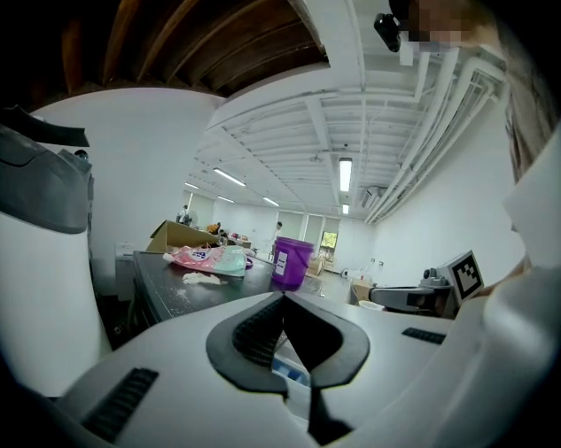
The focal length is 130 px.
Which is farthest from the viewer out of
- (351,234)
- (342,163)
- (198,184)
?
(351,234)

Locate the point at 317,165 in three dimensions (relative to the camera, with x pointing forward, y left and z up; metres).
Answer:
(2.593, -0.766, 1.220)

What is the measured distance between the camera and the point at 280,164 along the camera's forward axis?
116.02 inches

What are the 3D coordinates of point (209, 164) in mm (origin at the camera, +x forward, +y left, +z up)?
(3386, 2011, 1708)

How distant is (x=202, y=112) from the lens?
1133 millimetres

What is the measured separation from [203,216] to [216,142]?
244.4cm

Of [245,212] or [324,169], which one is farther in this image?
[245,212]

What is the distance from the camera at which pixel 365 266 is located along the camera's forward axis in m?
4.07

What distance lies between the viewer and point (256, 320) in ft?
0.22

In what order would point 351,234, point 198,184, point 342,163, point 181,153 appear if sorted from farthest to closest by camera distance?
1. point 351,234
2. point 198,184
3. point 342,163
4. point 181,153

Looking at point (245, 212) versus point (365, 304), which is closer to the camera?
point (365, 304)

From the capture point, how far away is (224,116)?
4.772ft

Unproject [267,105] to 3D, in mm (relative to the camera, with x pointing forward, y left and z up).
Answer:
(1214, 148, 1322)

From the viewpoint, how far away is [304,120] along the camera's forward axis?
5.295ft

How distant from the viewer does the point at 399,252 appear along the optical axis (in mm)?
2193

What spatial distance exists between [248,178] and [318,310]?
433.8 cm

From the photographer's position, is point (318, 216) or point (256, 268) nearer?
point (256, 268)

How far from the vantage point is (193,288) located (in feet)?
0.90

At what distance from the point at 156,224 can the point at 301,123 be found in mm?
2193

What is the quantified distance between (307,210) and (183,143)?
149.66 inches

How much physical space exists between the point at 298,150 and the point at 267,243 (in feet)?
8.97

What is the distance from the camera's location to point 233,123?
1.86 metres

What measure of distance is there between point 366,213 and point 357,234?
0.78 meters
